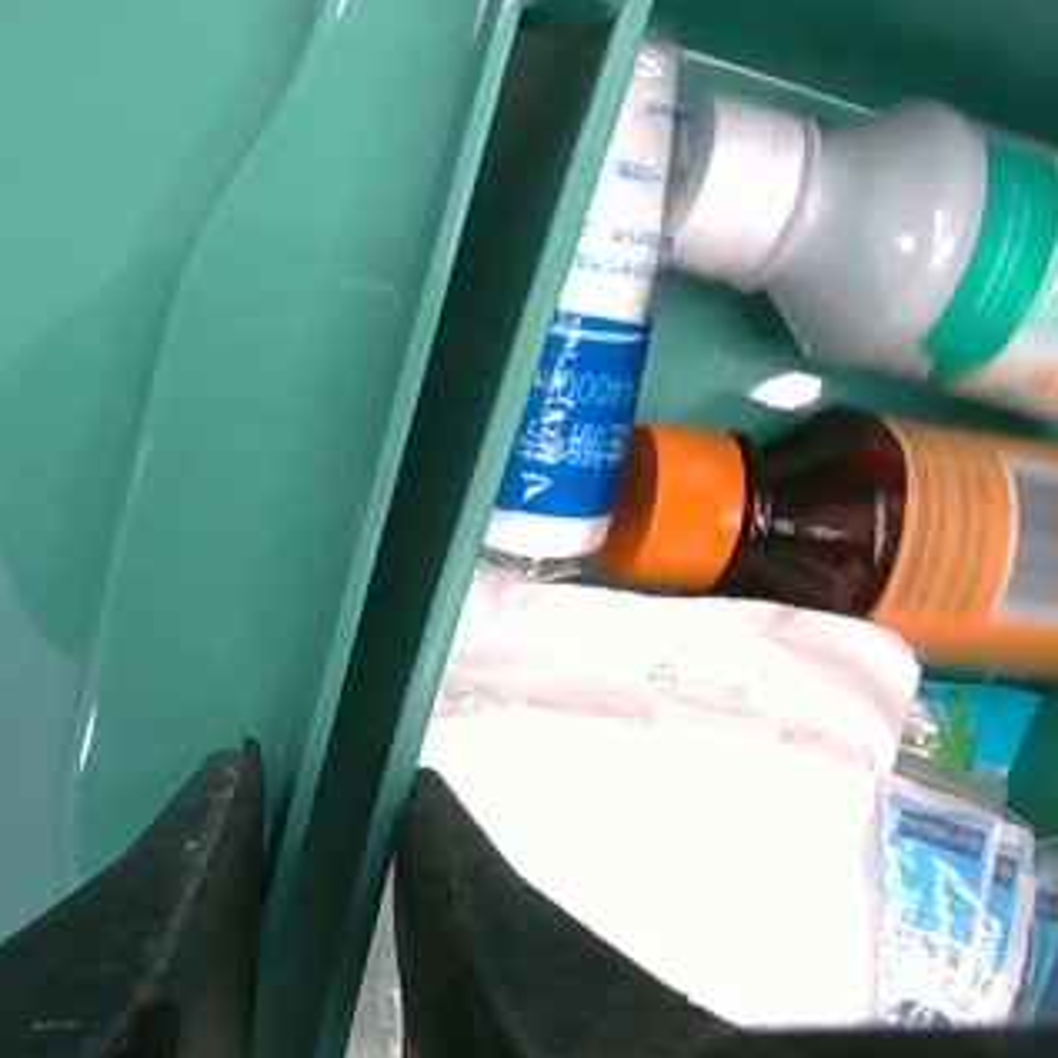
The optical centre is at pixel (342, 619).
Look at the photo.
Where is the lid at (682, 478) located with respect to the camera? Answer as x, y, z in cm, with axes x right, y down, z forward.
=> 5.7, -2.4, 21.9
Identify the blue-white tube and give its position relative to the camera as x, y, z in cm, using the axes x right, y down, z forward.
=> 3.4, -2.1, 21.2
